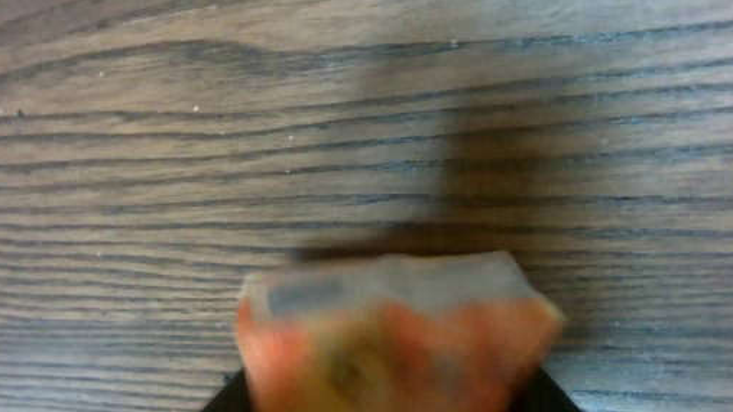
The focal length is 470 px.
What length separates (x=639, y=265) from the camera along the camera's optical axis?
0.088 m

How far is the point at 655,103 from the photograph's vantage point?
8.2 centimetres

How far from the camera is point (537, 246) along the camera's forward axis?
0.304 ft

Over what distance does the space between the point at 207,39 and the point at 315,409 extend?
79 millimetres

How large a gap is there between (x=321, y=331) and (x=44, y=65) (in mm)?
99

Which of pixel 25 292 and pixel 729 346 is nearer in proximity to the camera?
pixel 729 346

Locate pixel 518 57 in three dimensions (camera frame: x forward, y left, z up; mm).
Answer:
(87, -28, 28)

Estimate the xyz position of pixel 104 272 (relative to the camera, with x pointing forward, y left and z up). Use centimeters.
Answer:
(12.4, 6.8, -1.7)

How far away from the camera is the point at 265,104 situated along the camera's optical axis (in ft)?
0.335

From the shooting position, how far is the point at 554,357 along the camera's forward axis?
0.096 metres

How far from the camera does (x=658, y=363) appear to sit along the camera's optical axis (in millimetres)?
91

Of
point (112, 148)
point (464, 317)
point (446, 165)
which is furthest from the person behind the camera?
point (112, 148)

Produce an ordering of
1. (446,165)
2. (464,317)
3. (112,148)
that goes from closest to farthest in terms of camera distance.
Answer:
1. (464,317)
2. (446,165)
3. (112,148)

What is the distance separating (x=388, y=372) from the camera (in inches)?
2.71

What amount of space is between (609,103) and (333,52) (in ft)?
0.176

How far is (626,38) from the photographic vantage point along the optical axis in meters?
0.081

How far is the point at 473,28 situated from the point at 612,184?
0.039 meters

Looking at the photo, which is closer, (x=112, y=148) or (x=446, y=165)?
(x=446, y=165)

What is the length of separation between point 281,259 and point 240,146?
0.089 ft

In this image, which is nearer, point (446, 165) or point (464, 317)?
point (464, 317)

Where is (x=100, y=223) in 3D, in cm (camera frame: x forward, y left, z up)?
(12.1, 6.8, -0.4)

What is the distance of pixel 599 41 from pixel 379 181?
4.9 cm

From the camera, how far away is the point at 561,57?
85 millimetres
